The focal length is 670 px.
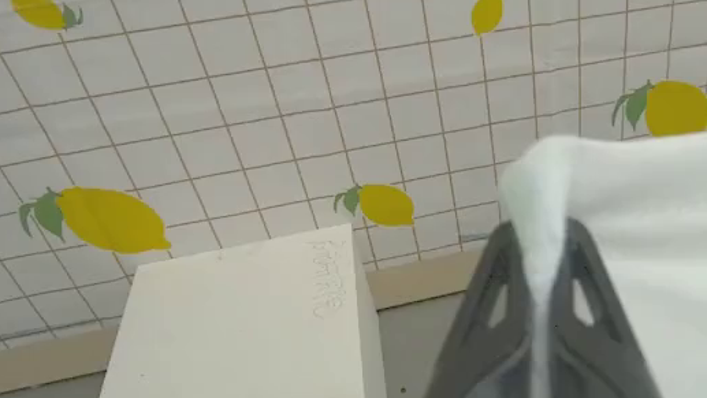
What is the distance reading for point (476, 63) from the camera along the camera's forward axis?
657 millimetres

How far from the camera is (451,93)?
67.6cm

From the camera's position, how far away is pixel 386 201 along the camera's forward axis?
0.752 metres

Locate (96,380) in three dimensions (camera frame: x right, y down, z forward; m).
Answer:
(-0.289, 0.209, 0.858)

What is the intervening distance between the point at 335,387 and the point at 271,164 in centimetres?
24.0

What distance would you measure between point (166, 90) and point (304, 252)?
0.208m

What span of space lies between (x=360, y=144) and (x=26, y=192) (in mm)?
312

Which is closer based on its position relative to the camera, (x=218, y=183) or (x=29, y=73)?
(x=29, y=73)

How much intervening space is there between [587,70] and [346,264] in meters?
0.320

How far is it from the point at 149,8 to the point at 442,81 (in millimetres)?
262

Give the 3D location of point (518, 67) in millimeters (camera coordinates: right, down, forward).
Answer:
(163, -134, 662)

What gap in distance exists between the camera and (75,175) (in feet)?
2.327

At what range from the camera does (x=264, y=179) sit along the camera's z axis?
725 millimetres

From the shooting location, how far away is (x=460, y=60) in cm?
65.6

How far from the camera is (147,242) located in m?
0.761

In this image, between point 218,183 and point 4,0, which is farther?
point 218,183

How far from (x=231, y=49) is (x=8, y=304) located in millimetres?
380

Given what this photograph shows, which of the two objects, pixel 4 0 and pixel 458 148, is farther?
pixel 458 148

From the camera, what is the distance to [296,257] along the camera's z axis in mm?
738

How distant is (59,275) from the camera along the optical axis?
780mm

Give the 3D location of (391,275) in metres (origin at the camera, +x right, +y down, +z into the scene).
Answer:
(0.045, 0.090, 0.814)
